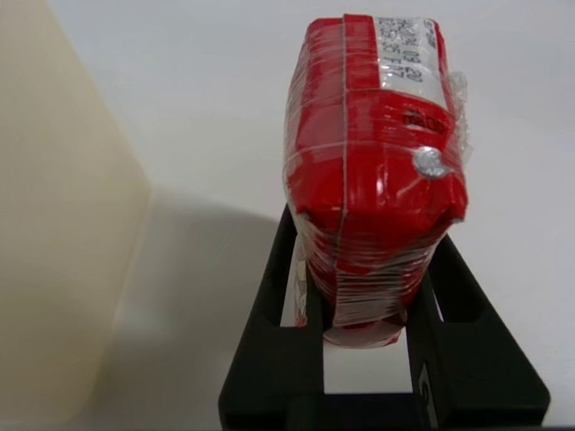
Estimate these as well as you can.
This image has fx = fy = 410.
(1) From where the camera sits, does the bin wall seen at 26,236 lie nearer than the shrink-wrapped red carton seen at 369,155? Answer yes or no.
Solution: No.
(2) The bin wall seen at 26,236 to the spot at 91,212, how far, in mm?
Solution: Around 32 millimeters.
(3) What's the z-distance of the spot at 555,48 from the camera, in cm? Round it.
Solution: Around 24 centimeters.
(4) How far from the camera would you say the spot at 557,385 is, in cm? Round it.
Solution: Around 15 centimeters.
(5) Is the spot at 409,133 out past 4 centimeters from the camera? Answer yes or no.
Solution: Yes.
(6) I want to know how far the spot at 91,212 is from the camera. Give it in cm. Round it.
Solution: Around 15 centimeters.
